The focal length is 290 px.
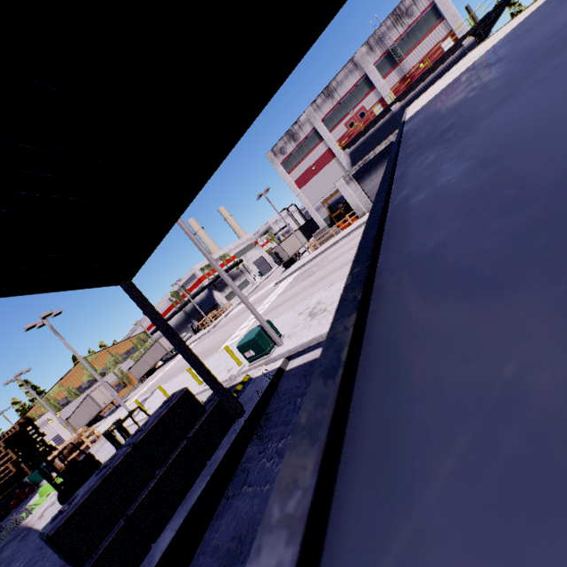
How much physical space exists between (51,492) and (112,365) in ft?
128

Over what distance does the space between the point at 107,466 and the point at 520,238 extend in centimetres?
886

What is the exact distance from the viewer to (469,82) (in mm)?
2302

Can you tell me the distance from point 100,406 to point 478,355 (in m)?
48.0

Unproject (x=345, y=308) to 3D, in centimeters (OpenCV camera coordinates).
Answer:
(11, 4, 50)

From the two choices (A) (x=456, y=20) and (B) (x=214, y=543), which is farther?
(A) (x=456, y=20)

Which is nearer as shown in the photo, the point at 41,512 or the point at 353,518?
the point at 353,518

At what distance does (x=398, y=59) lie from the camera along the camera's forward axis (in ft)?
103

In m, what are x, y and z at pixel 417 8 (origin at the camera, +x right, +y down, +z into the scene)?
(13.61, -27.92, 28.89)

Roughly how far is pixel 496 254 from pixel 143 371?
2464 inches

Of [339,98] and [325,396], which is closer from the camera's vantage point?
[325,396]

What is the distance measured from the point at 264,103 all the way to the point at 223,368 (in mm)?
13496

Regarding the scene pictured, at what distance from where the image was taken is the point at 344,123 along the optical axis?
36036 millimetres

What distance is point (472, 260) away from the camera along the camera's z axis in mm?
391

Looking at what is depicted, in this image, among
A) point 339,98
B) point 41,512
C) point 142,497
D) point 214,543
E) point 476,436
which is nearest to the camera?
point 476,436

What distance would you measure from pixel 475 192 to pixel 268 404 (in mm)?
9979

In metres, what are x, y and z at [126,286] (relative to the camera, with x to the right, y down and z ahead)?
(-4.69, 0.09, 8.49)

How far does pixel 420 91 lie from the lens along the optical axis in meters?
31.7

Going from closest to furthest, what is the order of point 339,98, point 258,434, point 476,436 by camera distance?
point 476,436
point 258,434
point 339,98

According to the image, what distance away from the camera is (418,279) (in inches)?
17.8

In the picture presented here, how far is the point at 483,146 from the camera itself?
75 centimetres

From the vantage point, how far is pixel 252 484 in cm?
688

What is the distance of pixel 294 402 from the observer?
8511 mm
